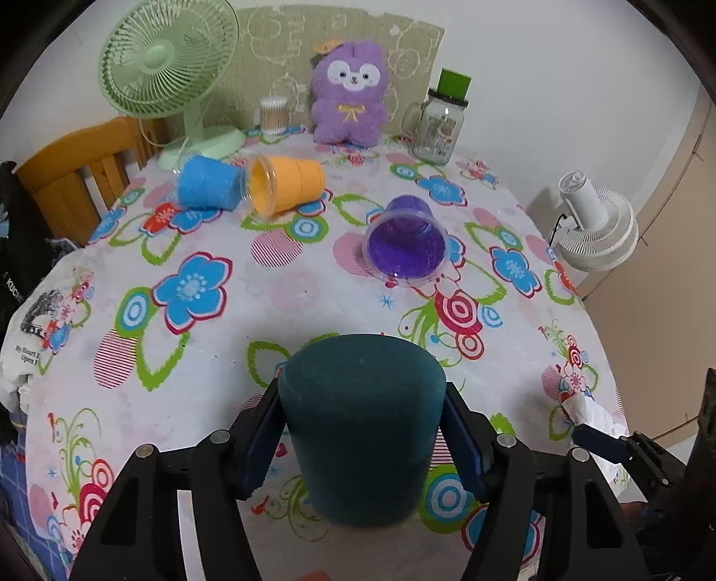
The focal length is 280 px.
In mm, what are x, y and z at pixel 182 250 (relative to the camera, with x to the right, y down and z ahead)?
(-193, -67, 249)

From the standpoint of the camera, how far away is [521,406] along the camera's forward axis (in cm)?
20.9

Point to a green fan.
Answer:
(166, 67)

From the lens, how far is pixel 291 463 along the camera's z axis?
0.163m

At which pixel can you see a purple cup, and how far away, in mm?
(406, 241), 288 mm

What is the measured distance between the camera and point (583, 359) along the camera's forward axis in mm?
251

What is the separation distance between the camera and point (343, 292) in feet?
0.814

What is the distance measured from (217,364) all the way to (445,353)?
0.189 m

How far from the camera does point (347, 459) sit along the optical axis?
8.5 centimetres

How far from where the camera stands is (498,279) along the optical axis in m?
0.293

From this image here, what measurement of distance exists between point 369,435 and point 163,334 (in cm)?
21.0

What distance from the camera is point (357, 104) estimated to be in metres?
0.369

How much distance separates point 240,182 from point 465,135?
1.745 feet

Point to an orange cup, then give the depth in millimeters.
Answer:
(287, 188), 255 millimeters

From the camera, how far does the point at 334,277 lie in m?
0.256

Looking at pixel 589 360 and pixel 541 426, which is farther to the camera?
pixel 589 360

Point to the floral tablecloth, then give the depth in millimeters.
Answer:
[251, 303], 227 millimeters

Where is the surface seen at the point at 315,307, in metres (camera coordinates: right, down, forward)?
(-0.039, -0.004, 0.235)

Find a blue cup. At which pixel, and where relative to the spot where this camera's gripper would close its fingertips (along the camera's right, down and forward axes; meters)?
(208, 183), offset (-0.170, -0.179, 0.119)

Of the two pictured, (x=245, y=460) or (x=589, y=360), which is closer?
(x=245, y=460)

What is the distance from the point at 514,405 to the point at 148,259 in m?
0.400

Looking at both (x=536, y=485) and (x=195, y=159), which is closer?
(x=536, y=485)

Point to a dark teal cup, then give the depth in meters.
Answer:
[362,425], 0.081 meters
